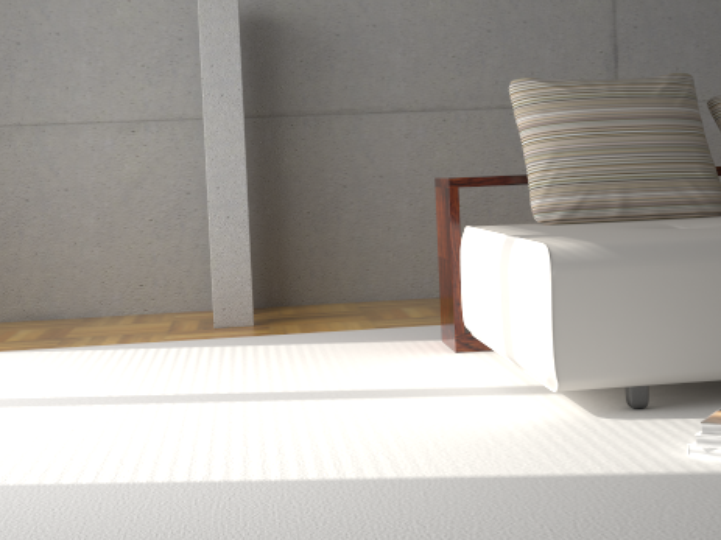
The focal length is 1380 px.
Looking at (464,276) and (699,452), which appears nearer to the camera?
(699,452)

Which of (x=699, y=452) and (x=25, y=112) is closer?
(x=699, y=452)

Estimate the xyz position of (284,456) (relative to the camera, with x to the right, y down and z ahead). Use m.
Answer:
(-0.20, 0.50, 3.76)

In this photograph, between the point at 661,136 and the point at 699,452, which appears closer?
the point at 699,452

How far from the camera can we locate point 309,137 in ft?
25.9

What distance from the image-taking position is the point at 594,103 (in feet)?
18.0

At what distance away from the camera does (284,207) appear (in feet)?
26.0

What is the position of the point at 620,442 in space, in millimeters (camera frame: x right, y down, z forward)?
(702, 467, 3692)

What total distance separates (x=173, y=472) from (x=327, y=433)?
57cm

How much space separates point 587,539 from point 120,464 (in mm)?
1490

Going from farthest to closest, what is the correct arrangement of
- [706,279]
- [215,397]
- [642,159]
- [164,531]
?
[642,159], [215,397], [706,279], [164,531]

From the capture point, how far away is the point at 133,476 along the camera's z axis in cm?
361

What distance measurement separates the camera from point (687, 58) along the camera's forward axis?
8.06 meters

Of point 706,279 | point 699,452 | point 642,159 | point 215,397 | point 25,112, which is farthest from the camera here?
point 25,112

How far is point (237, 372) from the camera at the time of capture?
5.39 meters

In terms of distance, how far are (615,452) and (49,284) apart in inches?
193

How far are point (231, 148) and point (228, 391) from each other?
2.25 metres

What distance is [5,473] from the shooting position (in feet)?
12.3

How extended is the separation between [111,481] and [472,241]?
2.10 m

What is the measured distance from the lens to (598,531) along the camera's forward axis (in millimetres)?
2831

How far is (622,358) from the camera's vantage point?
405 cm

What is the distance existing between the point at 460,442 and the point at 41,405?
172 cm

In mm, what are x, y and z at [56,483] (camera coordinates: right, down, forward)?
(-769, 542, 3594)
